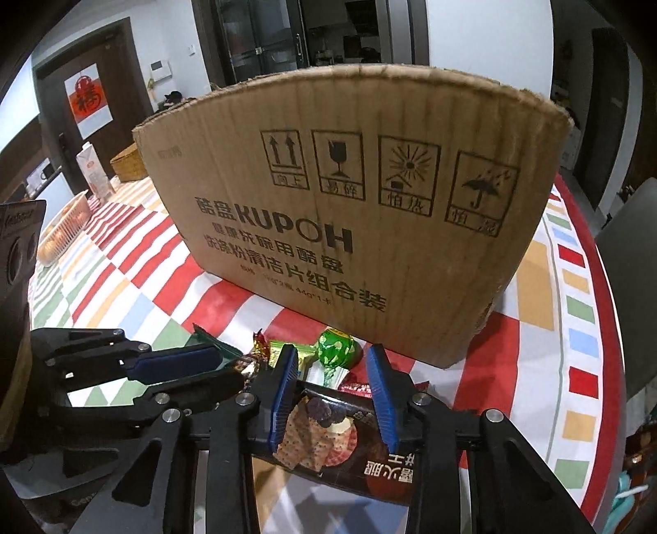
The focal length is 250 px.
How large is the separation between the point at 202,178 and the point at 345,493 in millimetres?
189

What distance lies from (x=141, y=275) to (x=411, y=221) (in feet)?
1.007

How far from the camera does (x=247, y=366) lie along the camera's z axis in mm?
145

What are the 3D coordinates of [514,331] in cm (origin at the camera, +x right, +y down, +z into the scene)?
(13.8, 3.7, 15.4)

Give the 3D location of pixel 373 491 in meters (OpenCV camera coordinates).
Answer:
(0.021, 0.105, 0.094)

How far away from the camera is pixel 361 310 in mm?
134

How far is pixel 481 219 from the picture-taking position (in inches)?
2.44

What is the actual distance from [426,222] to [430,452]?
0.068 metres

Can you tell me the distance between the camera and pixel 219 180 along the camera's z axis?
10.8 cm

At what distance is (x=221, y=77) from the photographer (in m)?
1.326

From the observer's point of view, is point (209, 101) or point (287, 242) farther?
point (287, 242)

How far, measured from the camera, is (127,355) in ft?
0.341

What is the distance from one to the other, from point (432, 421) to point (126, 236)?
0.467m

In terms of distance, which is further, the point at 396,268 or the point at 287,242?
the point at 287,242

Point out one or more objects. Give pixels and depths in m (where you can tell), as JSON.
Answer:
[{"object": "carton", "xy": [95, 169]}, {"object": "fruit basket", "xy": [66, 230]}, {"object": "woven basket", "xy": [127, 164]}, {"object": "green foil ball", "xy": [337, 349], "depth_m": 0.144}, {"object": "dark cracker packet", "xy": [325, 436], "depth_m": 0.108}]

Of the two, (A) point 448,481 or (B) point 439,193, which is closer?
(A) point 448,481

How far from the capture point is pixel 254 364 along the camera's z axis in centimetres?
14.7

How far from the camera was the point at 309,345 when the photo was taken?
0.166 metres
